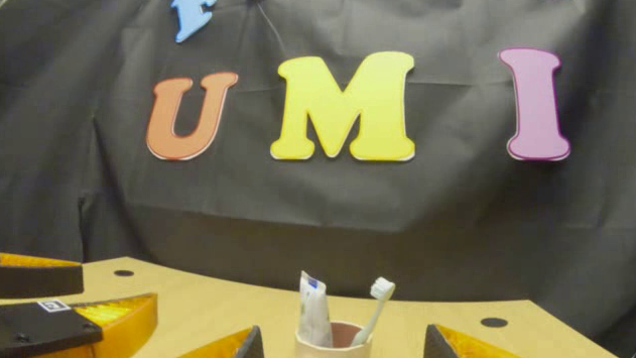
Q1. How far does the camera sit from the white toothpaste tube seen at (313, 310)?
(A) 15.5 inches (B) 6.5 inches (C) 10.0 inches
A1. C

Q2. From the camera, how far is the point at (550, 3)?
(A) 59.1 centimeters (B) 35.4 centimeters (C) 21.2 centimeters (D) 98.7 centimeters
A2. A

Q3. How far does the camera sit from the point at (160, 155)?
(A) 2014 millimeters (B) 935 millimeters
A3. B

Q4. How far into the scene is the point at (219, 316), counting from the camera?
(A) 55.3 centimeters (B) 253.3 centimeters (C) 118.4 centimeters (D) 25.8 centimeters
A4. A

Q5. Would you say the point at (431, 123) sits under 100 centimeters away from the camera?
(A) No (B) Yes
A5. B

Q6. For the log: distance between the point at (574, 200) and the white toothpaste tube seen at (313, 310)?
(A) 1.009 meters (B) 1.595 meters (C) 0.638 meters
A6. C

